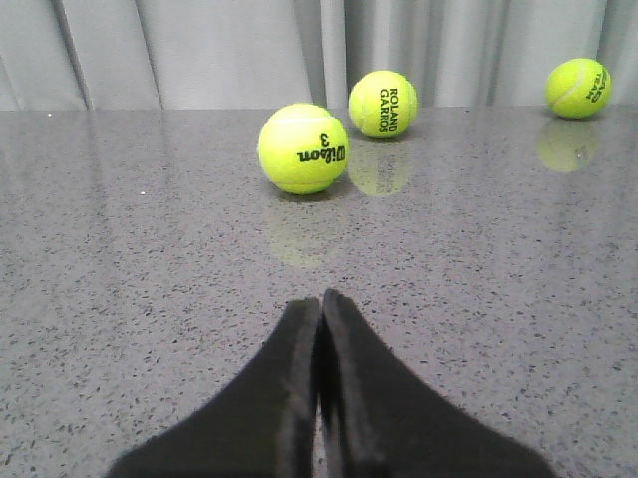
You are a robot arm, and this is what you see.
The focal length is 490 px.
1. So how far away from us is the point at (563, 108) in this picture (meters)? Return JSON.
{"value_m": 0.542}
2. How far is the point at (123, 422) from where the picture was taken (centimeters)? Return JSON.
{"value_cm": 18.6}
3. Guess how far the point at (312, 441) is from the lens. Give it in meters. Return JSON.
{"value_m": 0.083}
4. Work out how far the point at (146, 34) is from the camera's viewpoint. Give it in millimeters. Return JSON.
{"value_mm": 596}
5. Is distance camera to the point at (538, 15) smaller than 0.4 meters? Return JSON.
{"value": false}
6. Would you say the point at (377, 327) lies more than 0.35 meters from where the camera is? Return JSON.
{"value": false}
